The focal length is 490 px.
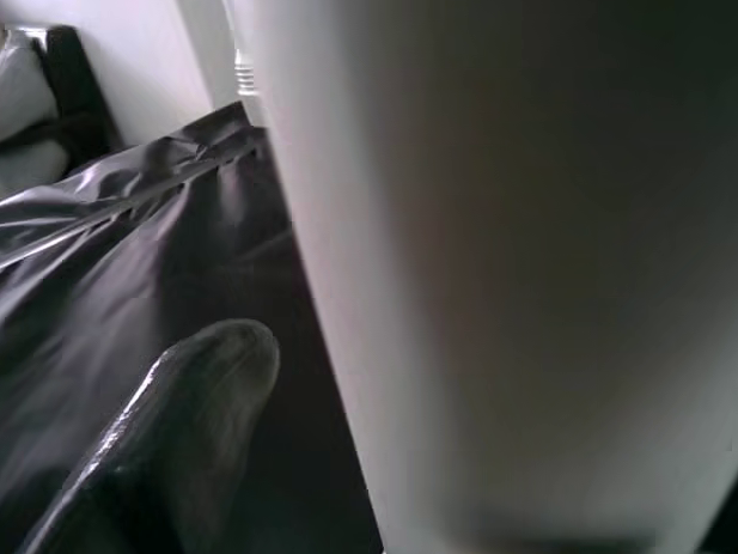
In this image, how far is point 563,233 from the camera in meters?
0.048

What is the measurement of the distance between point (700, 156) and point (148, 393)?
2.82 inches

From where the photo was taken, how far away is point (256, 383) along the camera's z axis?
3.36 inches

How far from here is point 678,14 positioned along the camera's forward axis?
0.117 feet

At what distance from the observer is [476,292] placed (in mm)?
52

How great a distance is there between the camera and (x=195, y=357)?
0.255 ft

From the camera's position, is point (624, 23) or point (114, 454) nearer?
point (624, 23)

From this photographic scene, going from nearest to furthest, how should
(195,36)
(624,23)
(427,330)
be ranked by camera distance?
1. (624,23)
2. (427,330)
3. (195,36)

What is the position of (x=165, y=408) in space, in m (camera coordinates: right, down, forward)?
(-0.027, 0.018, 0.065)

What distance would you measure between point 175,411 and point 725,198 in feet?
0.224

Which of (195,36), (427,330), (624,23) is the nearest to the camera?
(624,23)

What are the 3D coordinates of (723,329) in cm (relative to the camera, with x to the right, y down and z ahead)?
(3.9, 0.6, 5.3)

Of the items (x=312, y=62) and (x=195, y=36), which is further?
(x=195, y=36)

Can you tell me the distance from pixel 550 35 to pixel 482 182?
14 millimetres

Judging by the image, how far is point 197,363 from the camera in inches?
2.98

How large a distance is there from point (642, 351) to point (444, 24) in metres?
0.042

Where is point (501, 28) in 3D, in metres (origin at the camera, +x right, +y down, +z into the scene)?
(0.011, -0.020, 0.039)

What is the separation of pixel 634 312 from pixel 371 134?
3.4cm

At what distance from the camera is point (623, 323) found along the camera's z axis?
0.177 ft

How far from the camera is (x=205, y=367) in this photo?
74 mm

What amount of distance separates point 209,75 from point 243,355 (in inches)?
37.16

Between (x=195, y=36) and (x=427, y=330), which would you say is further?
(x=195, y=36)

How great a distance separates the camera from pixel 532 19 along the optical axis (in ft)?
0.126
